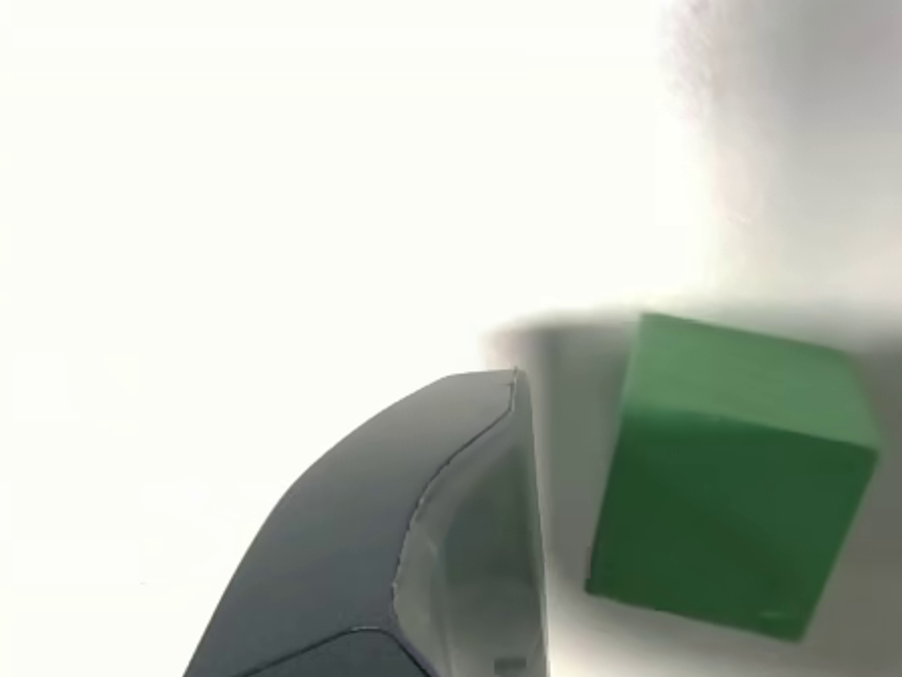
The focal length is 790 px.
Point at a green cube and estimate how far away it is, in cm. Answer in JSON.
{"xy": [748, 444], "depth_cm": 11.8}
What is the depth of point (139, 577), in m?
0.221
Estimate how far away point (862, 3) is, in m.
0.120
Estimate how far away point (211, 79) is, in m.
0.146
